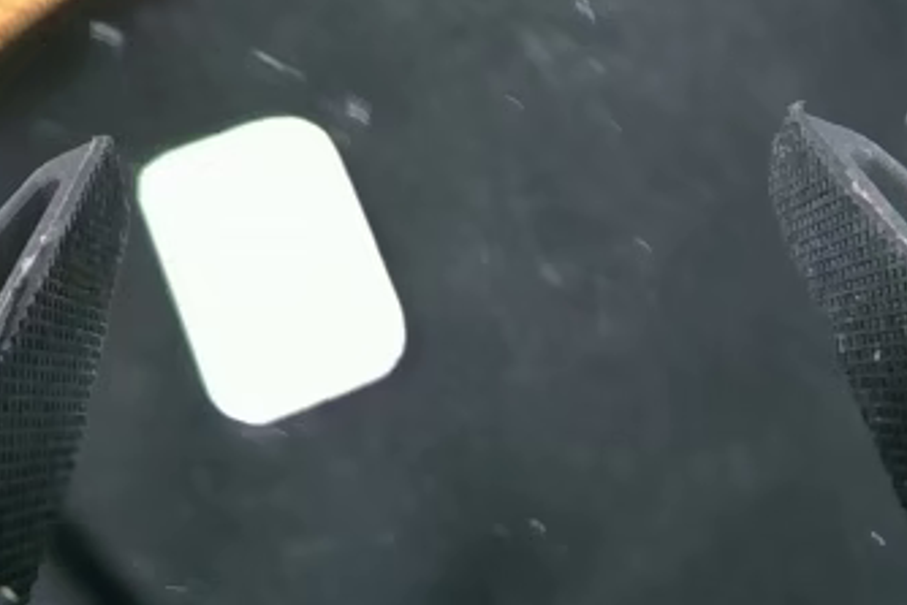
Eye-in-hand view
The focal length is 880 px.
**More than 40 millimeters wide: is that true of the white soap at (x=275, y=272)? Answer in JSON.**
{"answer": true}

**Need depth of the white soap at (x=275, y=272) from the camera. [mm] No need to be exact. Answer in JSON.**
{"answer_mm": 275}

